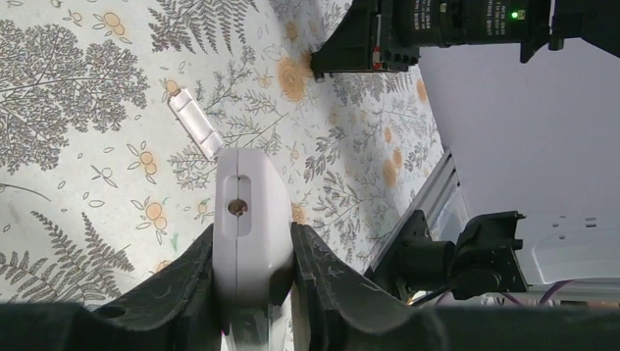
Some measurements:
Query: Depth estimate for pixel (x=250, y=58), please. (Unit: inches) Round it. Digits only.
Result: 15
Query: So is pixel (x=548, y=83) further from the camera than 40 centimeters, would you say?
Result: yes
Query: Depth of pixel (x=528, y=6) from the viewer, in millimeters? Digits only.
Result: 331
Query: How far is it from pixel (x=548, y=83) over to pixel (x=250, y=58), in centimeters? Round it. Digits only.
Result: 52
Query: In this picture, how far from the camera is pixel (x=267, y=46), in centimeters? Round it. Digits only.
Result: 41
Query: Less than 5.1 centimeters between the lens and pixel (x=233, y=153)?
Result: no
